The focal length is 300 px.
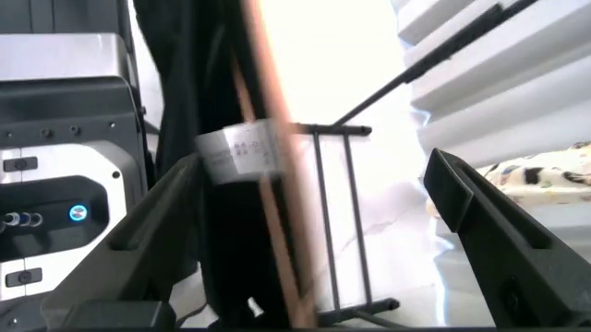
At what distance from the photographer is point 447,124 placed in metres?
1.25

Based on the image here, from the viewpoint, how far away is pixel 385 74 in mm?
1404

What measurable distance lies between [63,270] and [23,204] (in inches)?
3.09

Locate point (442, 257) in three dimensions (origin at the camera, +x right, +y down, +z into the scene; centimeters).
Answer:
(62.7, 38.5, 122.6)

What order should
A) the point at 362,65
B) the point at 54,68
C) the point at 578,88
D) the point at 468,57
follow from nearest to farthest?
the point at 54,68
the point at 578,88
the point at 468,57
the point at 362,65

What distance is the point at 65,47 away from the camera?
0.29 metres

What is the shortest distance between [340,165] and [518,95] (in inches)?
26.35

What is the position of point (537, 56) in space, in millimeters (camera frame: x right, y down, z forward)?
(805, -360, 952)

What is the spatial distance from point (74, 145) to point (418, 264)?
4.238ft

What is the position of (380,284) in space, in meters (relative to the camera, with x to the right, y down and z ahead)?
(0.349, 0.473, 1.171)

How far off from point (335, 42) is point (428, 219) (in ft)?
2.95

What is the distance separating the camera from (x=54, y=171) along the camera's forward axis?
0.934ft

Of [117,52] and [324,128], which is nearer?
[117,52]

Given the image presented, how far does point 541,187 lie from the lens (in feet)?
1.69

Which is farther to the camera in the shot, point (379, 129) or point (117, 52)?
point (379, 129)

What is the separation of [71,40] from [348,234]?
1059 mm

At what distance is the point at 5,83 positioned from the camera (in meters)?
0.28

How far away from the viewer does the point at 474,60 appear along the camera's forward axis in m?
1.11

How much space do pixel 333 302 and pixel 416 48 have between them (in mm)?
1150

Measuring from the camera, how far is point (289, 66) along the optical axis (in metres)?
1.23

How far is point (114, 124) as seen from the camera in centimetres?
32.0

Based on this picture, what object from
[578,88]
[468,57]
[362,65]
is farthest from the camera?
[362,65]

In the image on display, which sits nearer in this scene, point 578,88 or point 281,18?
point 578,88
